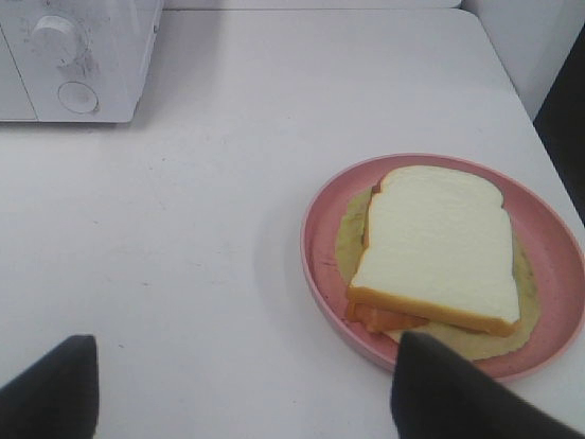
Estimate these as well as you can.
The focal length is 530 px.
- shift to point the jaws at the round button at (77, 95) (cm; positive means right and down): (-14.8, -1.6)
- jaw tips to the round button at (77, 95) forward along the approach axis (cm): 41.2
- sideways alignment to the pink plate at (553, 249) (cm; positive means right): +24.4
